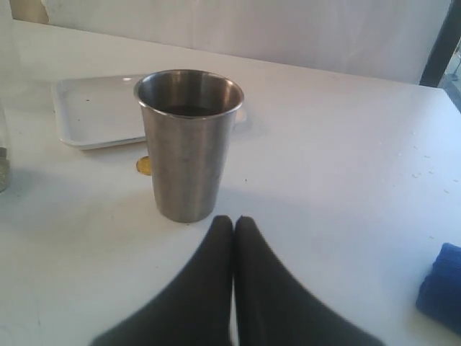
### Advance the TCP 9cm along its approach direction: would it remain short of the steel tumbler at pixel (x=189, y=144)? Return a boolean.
True

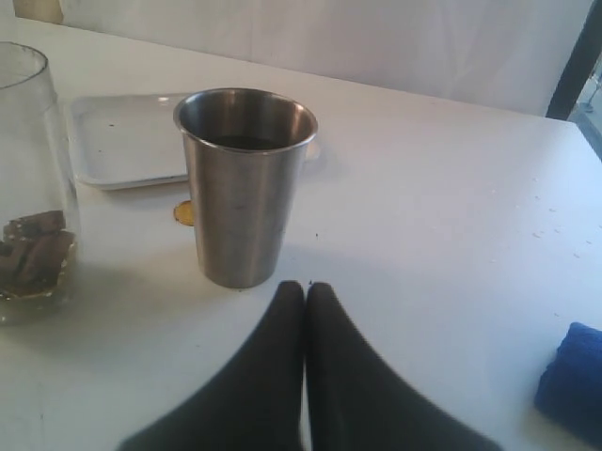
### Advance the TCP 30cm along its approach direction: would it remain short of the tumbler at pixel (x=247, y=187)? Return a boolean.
False

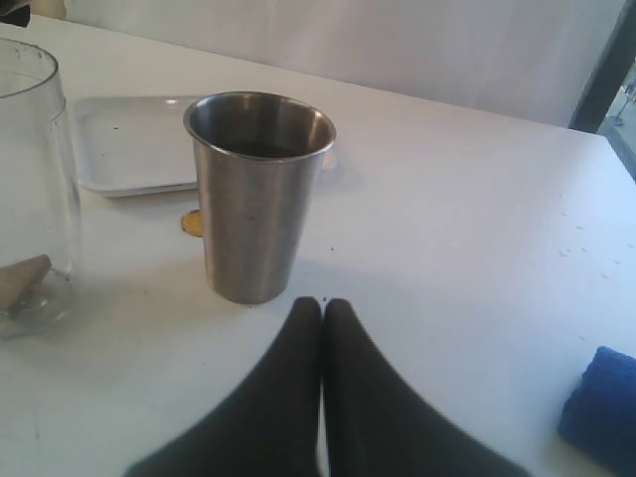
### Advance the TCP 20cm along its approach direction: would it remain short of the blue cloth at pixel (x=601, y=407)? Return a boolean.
False

